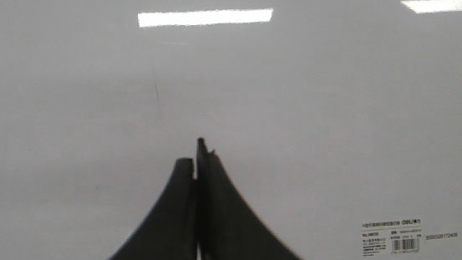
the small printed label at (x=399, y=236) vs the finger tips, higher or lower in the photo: lower
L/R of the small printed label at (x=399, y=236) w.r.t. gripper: right
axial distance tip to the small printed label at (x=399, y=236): 17.7 cm
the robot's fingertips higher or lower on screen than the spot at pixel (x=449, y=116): lower
